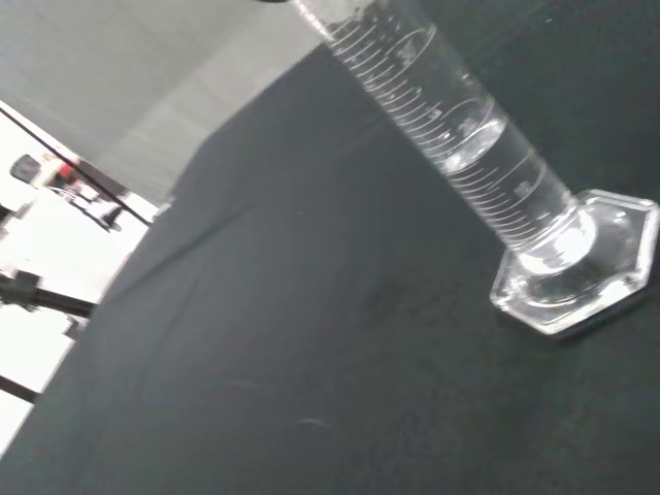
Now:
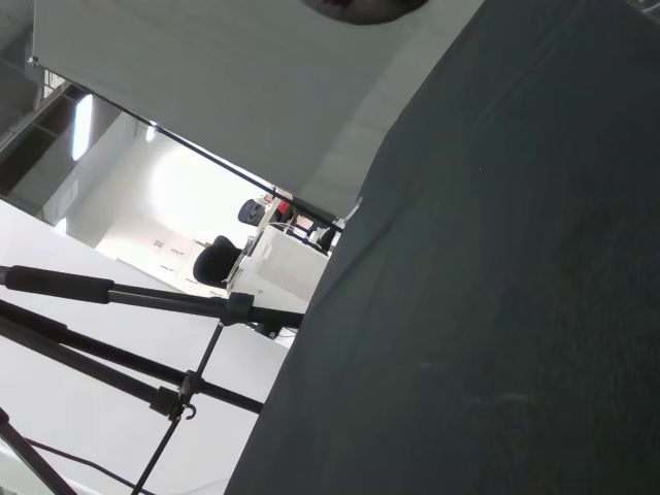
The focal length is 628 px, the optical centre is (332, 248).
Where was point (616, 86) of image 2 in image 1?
[418, 183]
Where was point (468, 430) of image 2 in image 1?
[268, 442]
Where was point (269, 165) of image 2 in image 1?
[64, 127]
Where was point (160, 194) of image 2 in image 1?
out of view
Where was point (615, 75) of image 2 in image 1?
[419, 174]
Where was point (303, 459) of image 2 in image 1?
[90, 452]
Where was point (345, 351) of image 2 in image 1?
[147, 352]
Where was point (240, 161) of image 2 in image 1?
[31, 115]
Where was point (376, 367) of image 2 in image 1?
[182, 374]
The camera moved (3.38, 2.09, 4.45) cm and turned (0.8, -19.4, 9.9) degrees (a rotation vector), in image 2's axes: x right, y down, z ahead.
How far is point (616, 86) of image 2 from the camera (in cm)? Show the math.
Same point in image 1: (418, 183)
Lens distortion: small
With the camera's turn undone = (418, 183) rotated by (-0.8, 19.4, -9.9) degrees = (639, 150)
Shift in y = 150 - 86 = 64 px
Pixels from centre = 150 - 248 = -98 px
Depth = (focal length * move down - pixels from centre * move ahead) / shift = (628 * 2.09 - (-98) * 4.45) / 64 = (1312.52 - (-436.1)) / 64 = 1748.62 / 64 = 27.3 cm
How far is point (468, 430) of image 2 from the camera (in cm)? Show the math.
Same point in image 1: (268, 442)
Lens distortion: small
With the camera's turn undone = (268, 442) rotated by (-0.8, 19.4, -9.9) degrees = (520, 448)
Shift in x = 520 - 468 = 52 px
Pixels from centre = 520 - 332 = 188 px
Depth = (focal length * move right - pixels from centre * move ahead) / shift = (628 * 3.38 - 188 * 4.45) / 52 = (2122.64 - 836.6) / 52 = 1286.04 / 52 = 24.7 cm
